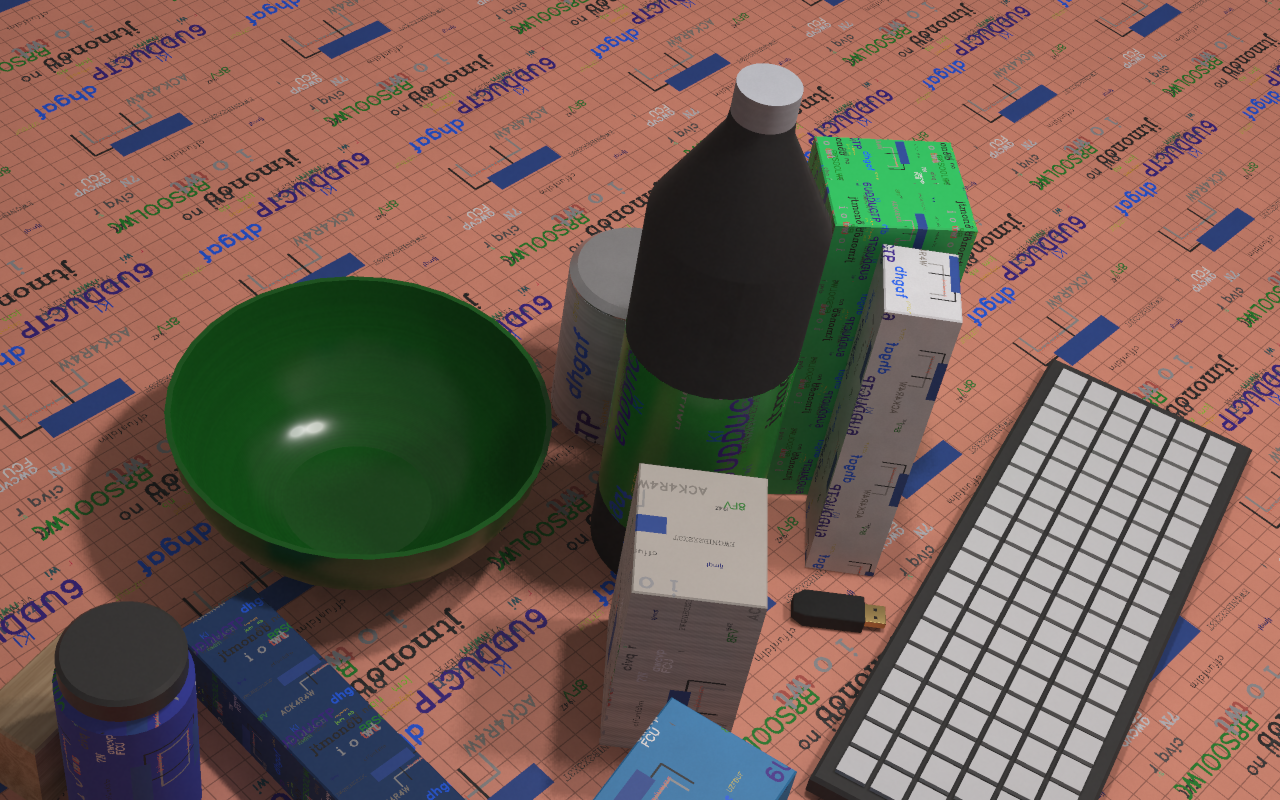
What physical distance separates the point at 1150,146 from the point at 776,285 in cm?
59.1

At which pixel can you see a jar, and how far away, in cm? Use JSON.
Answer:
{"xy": [127, 705], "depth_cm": 81.9}

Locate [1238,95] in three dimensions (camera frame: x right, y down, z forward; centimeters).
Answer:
(44.0, -22.4, 144.0)

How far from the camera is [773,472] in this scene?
43.19 inches

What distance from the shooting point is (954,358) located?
120.8 centimetres

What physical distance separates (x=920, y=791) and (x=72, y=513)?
464mm

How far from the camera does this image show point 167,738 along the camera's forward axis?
0.846 meters

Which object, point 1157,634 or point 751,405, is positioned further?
point 1157,634

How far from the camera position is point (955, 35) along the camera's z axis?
1.445 metres

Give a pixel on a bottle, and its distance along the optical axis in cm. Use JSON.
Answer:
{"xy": [716, 303], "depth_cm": 89.6}

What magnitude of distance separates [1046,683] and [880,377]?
19.3cm

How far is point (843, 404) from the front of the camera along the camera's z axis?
102.2 centimetres

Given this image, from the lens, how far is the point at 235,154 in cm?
124.9

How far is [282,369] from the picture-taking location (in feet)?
3.544

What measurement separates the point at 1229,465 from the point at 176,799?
636 mm

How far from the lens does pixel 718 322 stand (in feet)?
2.965

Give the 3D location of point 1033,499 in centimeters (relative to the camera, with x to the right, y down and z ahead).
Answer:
(22.4, 5.7, 111.3)

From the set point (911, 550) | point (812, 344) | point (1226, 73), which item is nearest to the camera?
point (812, 344)

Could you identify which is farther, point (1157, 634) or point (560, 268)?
point (560, 268)
